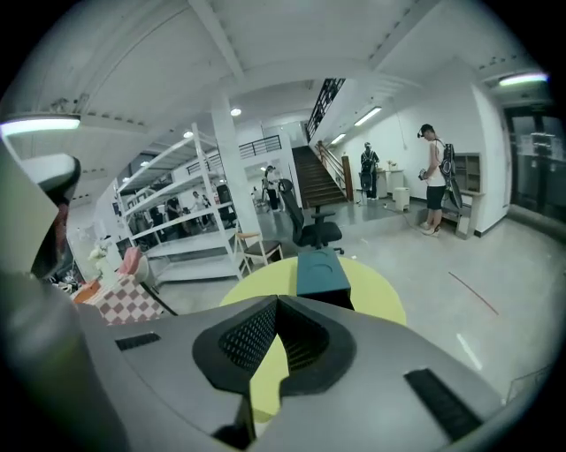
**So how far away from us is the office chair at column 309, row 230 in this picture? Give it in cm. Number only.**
158.7

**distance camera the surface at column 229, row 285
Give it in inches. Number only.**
64.0

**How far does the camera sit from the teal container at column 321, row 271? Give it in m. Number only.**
0.407

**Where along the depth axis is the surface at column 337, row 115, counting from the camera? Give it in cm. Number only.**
266.7

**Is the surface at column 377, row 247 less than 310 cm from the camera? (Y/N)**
Y

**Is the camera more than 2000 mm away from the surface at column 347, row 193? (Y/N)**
Y

